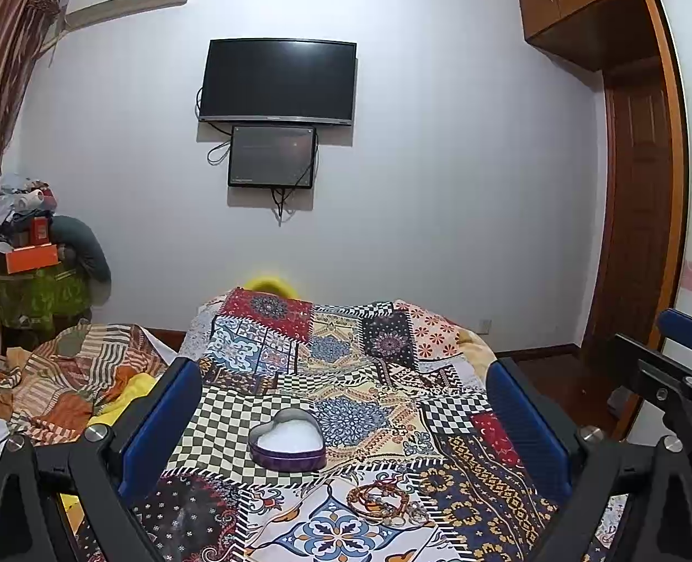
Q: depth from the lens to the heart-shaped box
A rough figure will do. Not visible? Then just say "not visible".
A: Approximately 16 inches.
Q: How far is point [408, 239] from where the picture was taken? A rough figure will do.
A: Approximately 67 inches.
